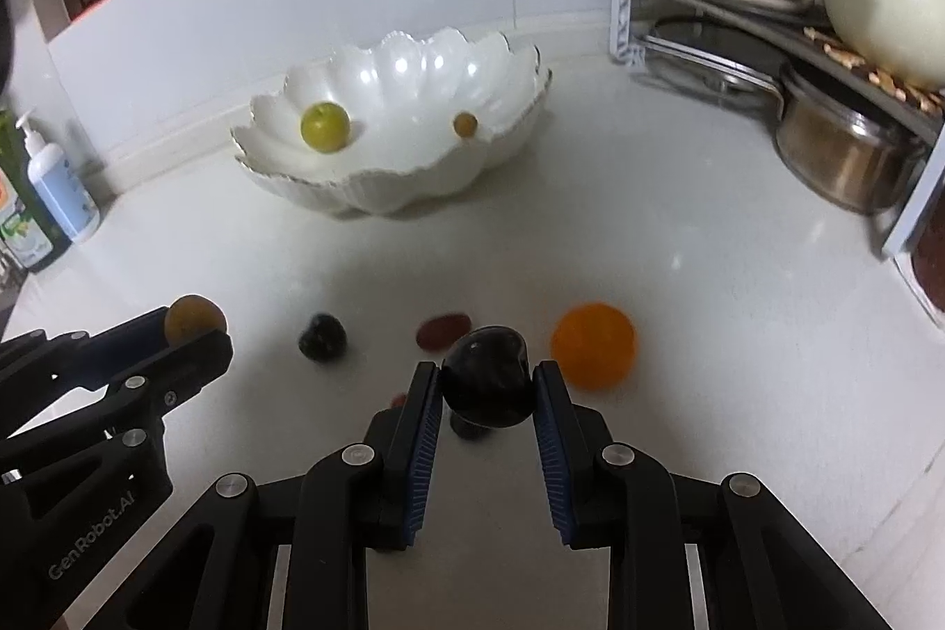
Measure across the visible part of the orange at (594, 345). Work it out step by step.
Actual size ~ 4.5 cm
Opposite edges: (573, 308), (617, 384)
Size in the image = sqrt((617 - 573)**2 + (384 - 308)**2) = 88 px
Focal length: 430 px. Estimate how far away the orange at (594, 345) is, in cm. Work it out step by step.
Depth = focal length * actual size / size in the image = 430 * 4.5 / 88 = 22.0 cm
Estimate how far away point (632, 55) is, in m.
0.486
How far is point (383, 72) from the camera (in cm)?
44.1
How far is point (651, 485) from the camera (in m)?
0.067
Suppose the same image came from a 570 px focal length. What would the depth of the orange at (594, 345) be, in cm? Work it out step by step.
Depth = focal length * actual size / size in the image = 570 * 4.5 / 88 = 29.1 cm
